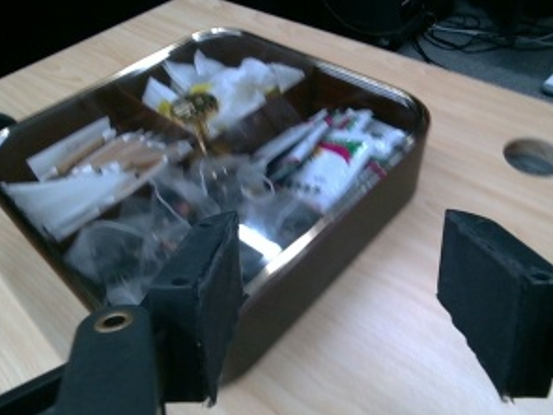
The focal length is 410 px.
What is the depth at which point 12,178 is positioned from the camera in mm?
322

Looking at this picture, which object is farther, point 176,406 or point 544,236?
point 544,236

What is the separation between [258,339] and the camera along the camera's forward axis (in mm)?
225

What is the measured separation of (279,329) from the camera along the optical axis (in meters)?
0.241

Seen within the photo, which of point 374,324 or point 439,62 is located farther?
point 439,62

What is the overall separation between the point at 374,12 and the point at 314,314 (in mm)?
1590

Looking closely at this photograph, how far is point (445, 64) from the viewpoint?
1.619 m

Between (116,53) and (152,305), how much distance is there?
533mm

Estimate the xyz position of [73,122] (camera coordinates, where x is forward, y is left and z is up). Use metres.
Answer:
(0.348, 0.166, 0.070)

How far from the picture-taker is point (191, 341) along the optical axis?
0.234ft

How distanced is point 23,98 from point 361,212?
42.3 cm

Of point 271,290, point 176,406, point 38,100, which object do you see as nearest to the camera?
point 271,290

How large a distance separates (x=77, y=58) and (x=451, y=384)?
0.543 metres

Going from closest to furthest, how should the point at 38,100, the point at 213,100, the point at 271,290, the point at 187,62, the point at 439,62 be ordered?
1. the point at 271,290
2. the point at 213,100
3. the point at 187,62
4. the point at 38,100
5. the point at 439,62

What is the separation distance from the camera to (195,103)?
0.338m

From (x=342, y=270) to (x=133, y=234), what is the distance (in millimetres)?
136

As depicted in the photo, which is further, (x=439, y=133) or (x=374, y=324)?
(x=439, y=133)

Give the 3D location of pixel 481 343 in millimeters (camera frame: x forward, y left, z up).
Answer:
(80, -42, -28)

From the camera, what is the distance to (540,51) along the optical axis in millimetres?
1619

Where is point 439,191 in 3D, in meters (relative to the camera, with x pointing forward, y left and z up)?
(0.314, -0.130, 0.013)

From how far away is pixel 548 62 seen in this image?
1.560m

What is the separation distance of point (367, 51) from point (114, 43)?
326mm

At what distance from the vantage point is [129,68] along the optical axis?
0.371 metres
